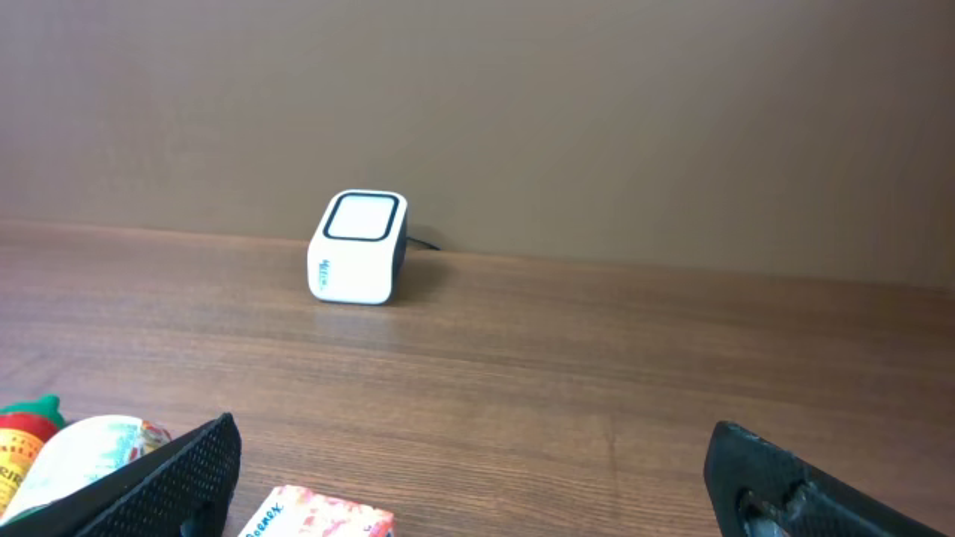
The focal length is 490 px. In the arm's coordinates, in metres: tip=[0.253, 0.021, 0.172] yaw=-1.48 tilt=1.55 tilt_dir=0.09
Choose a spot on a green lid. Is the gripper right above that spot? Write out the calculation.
Green lid: at (45, 407)
Where the gripper would land: below the picture
Gap right in the picture ≈ -0.272 m
Gap up in the picture ≈ 0.166 m
Picture right, in the arm's axes = (cos(yaw), sin(yaw)) = (cos(-1.48), sin(-1.48)) = (0.091, -0.996)
Picture up, in the arm's axes = (-sin(yaw), cos(yaw)) = (0.996, 0.091)
Move = gap right × picture right + gap up × picture up = -0.272 × (0.091, -0.996) + 0.166 × (0.996, 0.091) = (0.141, 0.286) m
Target = tip + move = (0.253, 0.021) + (0.141, 0.286) = (0.394, 0.307) m
Distance to move = √(0.141² + 0.286²) = 0.319 m
Lined up (within 0.02 m)? 0.319 ≥ 0.02, so no
